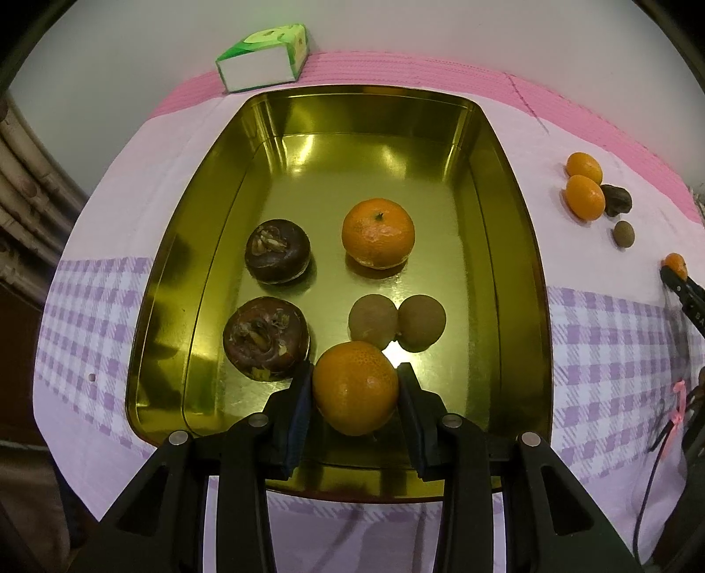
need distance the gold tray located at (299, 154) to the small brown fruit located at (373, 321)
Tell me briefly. It comes to 14.9 centimetres.
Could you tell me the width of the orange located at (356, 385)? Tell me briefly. Somewhere near 3.3 centimetres.
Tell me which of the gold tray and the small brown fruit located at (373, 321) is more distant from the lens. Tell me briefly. That's the gold tray.
